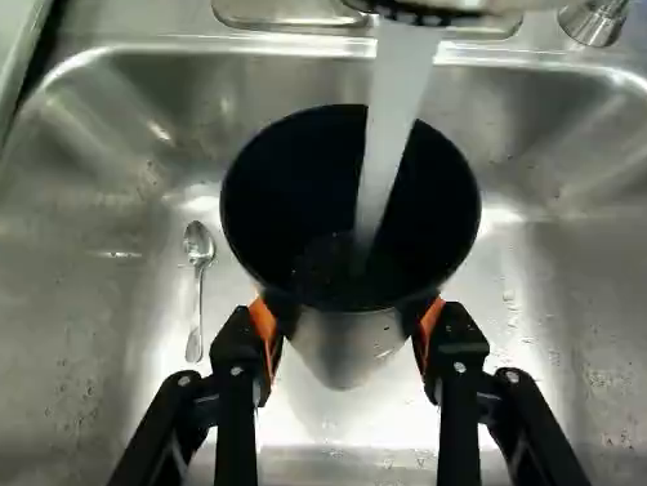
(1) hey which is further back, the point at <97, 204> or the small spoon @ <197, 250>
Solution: The small spoon @ <197, 250>.
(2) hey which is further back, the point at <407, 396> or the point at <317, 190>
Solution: The point at <407, 396>.
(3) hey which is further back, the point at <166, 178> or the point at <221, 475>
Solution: The point at <166, 178>.
